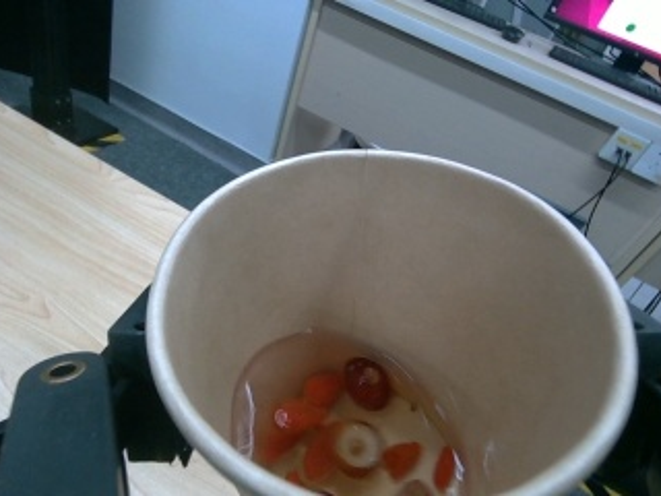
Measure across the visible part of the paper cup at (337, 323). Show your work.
Physical size ≈ 7.2 cm
Endpoints: (147, 323), (631, 323)
Size in pixels = 631 - 147 = 484 px
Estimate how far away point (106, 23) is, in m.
1.352
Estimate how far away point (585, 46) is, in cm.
143.9
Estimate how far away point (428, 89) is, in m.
1.323
